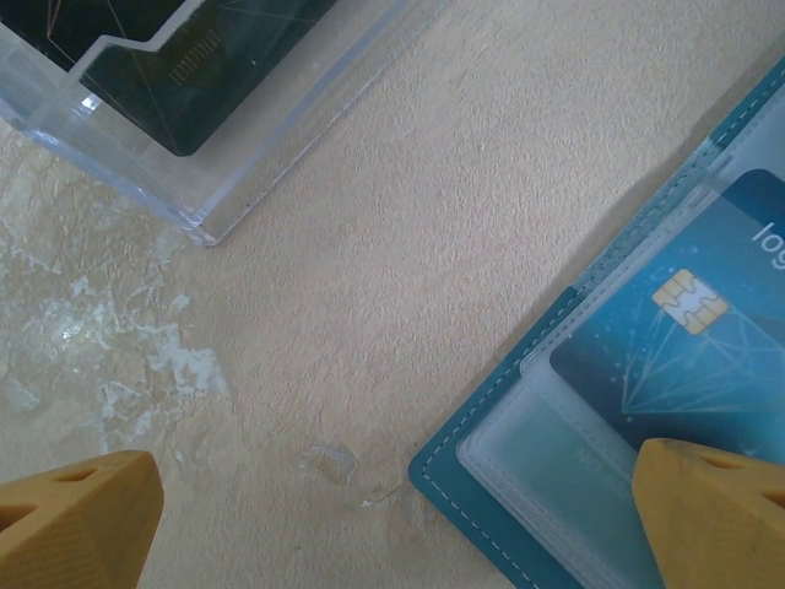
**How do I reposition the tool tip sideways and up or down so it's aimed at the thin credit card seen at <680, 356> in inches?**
right 2.2, up 0.8

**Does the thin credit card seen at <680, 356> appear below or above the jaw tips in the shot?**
above

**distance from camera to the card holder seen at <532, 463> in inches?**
4.0

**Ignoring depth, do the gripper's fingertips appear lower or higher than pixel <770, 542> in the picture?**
higher

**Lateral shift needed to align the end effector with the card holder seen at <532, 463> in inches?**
right 1.2

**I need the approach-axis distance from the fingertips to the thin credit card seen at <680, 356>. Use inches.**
0.4

